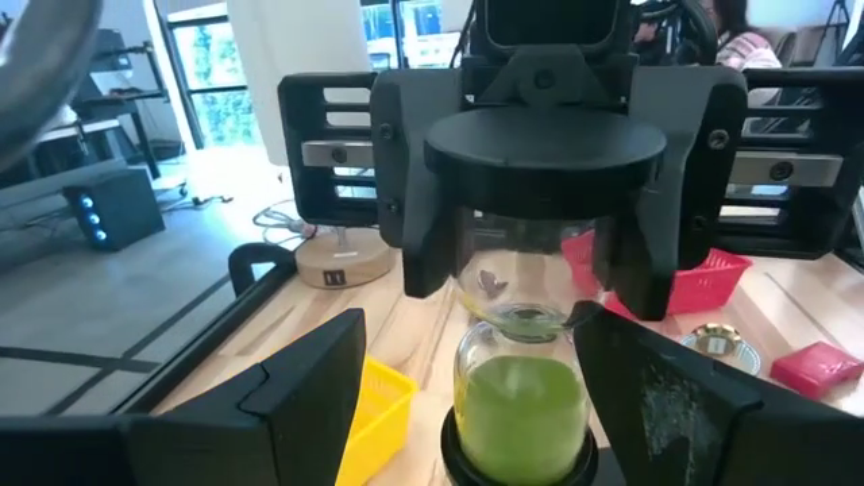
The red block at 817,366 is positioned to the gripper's right.
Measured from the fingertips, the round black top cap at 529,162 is 4.7cm away.
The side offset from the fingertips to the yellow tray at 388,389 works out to 4.7cm left.
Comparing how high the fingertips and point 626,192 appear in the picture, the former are lower.
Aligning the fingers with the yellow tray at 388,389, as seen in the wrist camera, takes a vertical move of 16.4cm down.
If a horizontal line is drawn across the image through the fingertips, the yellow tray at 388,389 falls below it.
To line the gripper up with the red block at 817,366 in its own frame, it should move 30.7cm right and 16.1cm down.
